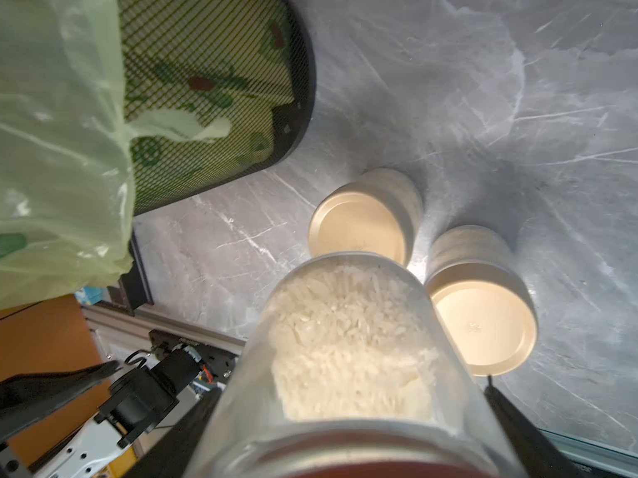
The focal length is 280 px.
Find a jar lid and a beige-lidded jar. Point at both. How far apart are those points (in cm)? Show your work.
Jar lid: at (480, 295), depth ≈ 19.7 cm
Beige-lidded jar: at (366, 217), depth ≈ 20.8 cm
Gap in the image plane ≈ 9.5 cm
Depth gap = 20.8 − 19.7 = 1.1 cm
Straight-line distance = √(gap in the image plane² + depth gap²) = √(9.5² + 1.1²) = 9.6 cm
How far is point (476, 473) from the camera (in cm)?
6.1
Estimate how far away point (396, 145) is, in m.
0.292
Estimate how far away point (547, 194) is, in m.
0.263
